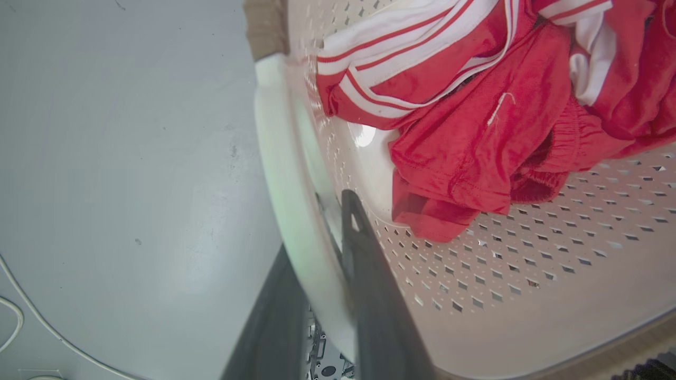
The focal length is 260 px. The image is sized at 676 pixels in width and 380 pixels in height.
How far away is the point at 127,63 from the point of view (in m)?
0.425

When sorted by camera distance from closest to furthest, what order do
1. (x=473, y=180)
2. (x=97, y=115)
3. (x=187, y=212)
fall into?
1. (x=473, y=180)
2. (x=187, y=212)
3. (x=97, y=115)

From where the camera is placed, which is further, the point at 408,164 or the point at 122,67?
the point at 122,67

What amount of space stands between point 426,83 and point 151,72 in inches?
18.16

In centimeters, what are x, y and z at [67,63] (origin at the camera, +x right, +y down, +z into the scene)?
(-45.8, -20.1, 40.8)

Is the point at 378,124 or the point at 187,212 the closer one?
the point at 378,124

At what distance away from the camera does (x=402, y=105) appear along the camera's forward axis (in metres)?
0.248

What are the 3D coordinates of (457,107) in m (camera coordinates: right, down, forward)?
(0.114, -0.071, 0.245)

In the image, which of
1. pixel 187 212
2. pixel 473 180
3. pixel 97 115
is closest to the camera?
pixel 473 180

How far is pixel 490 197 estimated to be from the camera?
9.62 inches

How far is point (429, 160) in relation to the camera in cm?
25.4

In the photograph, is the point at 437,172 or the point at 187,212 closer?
the point at 437,172

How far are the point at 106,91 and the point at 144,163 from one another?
13.7 cm

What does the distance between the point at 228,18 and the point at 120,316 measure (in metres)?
0.509

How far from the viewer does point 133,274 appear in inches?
14.76

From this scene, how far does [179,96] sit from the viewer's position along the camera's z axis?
45.2 cm

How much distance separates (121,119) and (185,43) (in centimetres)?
17.9

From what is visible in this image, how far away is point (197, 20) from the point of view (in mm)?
423

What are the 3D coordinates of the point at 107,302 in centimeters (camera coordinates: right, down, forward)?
(-35.6, 18.7, 38.0)

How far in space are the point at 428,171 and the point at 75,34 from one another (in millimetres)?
593

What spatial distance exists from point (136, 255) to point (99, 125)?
255 mm

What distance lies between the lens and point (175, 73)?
44.1 cm

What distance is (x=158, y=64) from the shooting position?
433 millimetres
